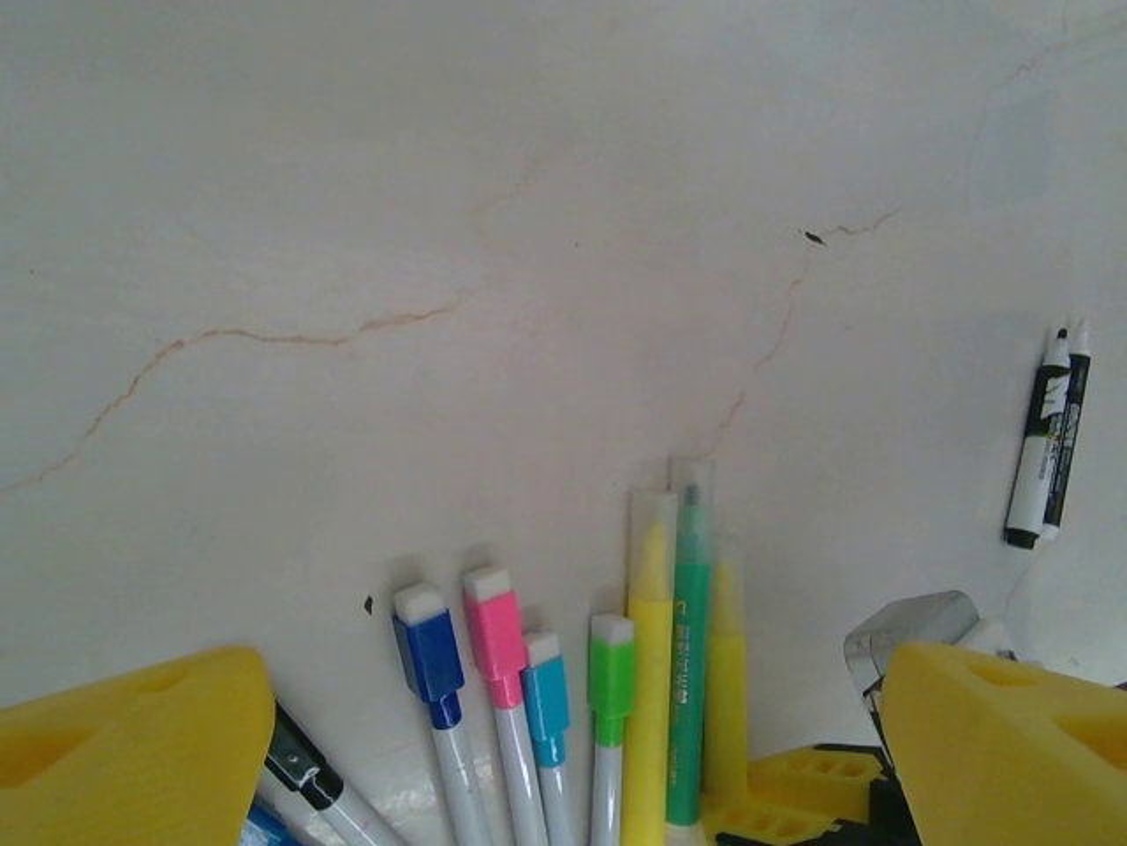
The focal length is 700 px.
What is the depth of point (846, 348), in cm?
29.9
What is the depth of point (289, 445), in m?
0.17
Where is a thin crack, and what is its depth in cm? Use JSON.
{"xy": [377, 325], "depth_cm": 18.3}
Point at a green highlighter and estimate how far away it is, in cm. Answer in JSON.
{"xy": [691, 474], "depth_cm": 25.0}
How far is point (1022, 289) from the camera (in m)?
0.39
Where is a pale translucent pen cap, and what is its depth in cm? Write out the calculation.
Pixel: (652, 506)
Edges: (653, 490), (653, 600)
Size in the image = 600 - 490 = 110 px
Real size ≈ 3.7 cm
Distance from the camera = focal length × real size / size in the image = 700 × 3.7 / 110 = 23.5 cm
